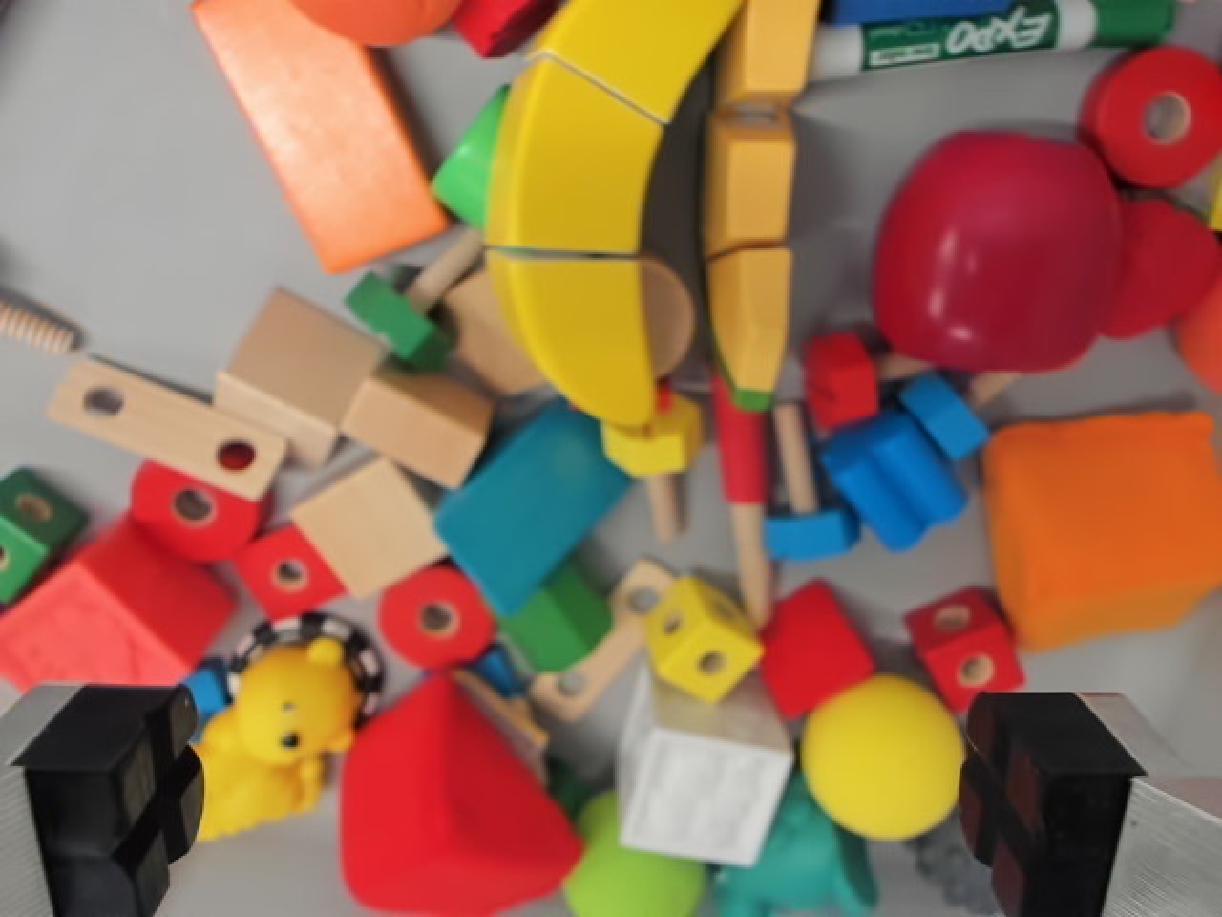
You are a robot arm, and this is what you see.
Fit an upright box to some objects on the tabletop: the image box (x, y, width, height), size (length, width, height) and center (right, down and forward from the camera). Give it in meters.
orange rectangular block: [703, 109, 93, 149], [0.044, 0.025, 0.048], [0.043, -0.091, 0.318] m

